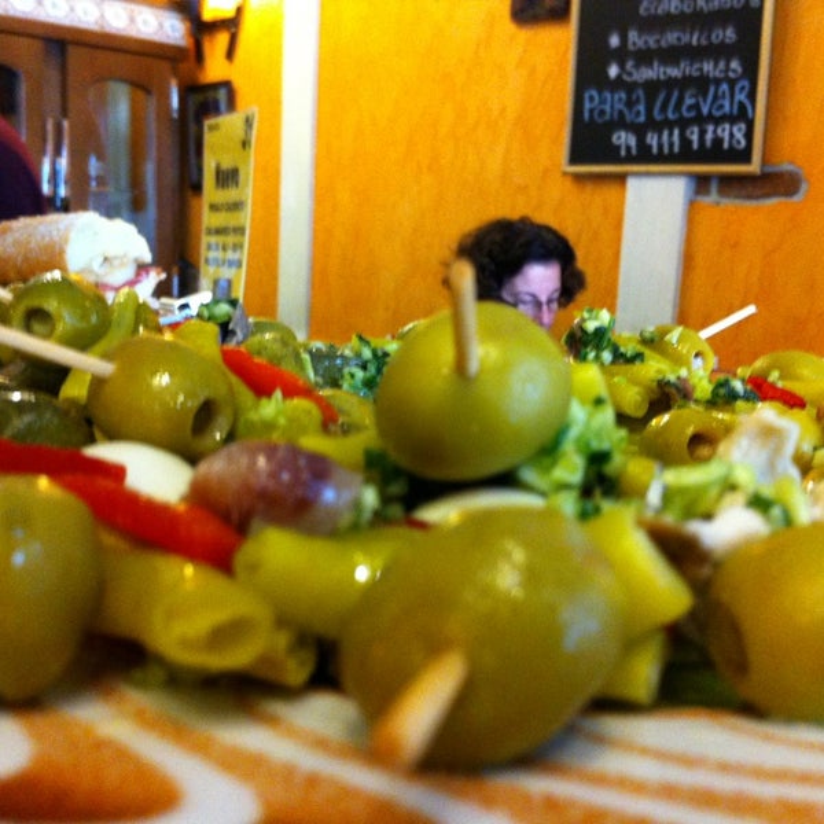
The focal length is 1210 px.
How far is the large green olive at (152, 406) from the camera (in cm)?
17.0
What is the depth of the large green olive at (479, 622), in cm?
11.0
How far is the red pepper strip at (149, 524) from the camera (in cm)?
13.4
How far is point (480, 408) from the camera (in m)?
0.133
